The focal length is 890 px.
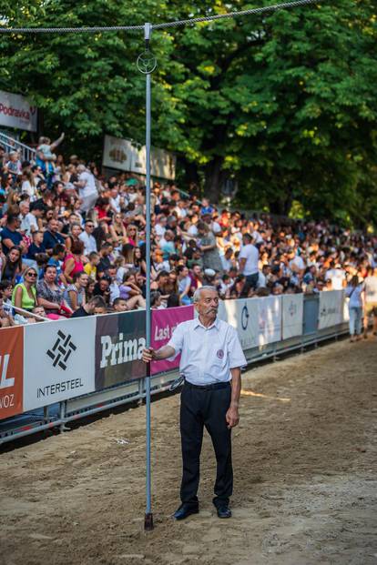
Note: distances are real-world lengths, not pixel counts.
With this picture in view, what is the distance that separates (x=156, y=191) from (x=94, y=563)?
2024cm

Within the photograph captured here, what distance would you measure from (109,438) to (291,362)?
9.21 m

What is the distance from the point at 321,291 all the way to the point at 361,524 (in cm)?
1663

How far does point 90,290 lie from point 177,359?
207 cm

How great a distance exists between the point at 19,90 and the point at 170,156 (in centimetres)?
940

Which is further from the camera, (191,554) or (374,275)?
(374,275)

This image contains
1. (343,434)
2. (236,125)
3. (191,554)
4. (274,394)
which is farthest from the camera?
(236,125)

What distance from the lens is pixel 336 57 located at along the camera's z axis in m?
32.9

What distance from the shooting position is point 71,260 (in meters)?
16.3

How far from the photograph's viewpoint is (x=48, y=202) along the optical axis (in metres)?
18.8

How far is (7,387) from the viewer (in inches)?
442

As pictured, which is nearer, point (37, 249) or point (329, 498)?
point (329, 498)

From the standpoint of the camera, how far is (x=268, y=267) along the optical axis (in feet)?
82.5

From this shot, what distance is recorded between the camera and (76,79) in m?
26.8

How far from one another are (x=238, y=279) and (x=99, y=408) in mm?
8707

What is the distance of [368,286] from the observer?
26750 mm

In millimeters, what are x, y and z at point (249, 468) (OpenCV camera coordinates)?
(735, 2255, 10812)

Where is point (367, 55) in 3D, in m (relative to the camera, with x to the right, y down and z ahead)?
(6.74, -8.57, 33.53)

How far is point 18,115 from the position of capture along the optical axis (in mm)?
25656

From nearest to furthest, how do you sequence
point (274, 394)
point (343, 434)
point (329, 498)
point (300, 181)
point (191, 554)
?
point (191, 554) < point (329, 498) < point (343, 434) < point (274, 394) < point (300, 181)

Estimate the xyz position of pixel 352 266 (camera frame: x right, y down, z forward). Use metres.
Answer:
(5.80, -0.58, 31.42)

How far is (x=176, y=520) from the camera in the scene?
859cm
